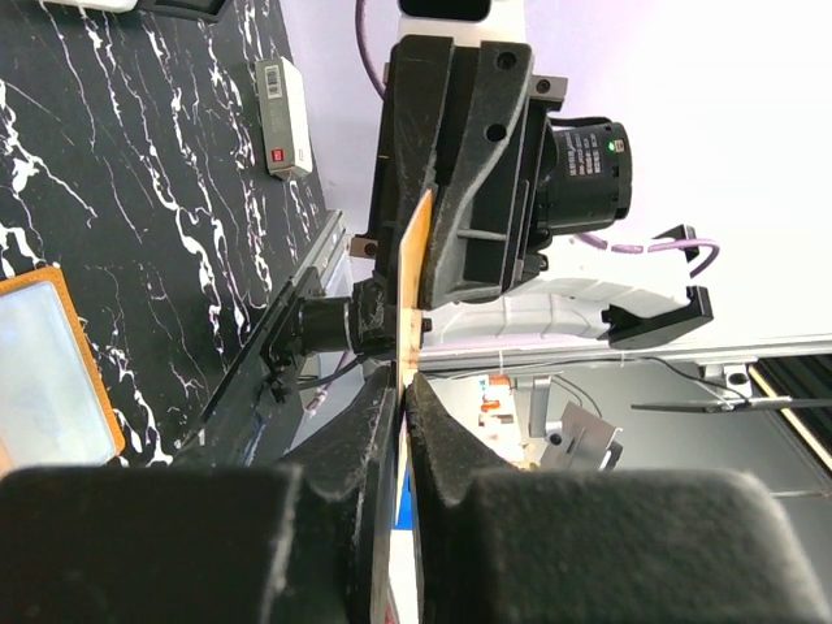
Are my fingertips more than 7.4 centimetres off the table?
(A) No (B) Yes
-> B
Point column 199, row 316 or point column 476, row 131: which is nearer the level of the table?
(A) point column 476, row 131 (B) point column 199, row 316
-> B
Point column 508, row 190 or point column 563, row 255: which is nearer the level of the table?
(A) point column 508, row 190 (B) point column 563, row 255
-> A
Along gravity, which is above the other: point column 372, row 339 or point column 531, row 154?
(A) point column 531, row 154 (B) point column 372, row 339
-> A
